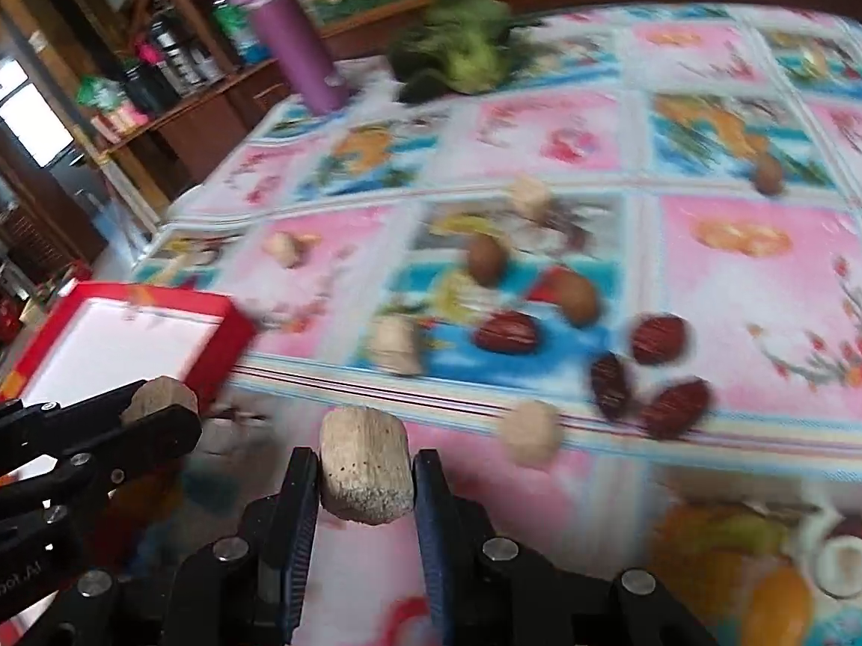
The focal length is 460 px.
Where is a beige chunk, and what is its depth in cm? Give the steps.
Location: (364, 445)
Edge pixels: (366, 407), (366, 523)
Apparent size = 523 - 407 = 116 px
True size: about 3.1 cm
Depth = focal length * true size / apparent size = 460 * 3.1 / 116 = 12.3 cm
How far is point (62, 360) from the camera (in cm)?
36.9
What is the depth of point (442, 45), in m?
0.33
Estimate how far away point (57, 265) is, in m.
3.44
